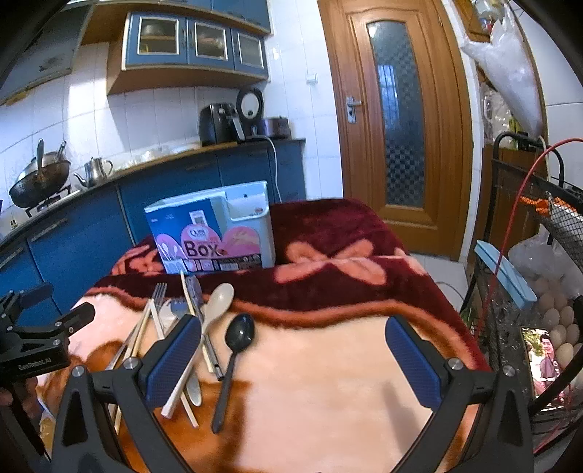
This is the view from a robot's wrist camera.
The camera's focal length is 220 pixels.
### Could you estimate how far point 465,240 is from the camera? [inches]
44.6

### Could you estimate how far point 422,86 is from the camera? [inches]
33.8

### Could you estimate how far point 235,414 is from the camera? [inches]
5.0

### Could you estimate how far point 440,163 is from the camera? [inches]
41.0

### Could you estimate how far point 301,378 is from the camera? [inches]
6.0

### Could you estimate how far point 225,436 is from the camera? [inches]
4.4

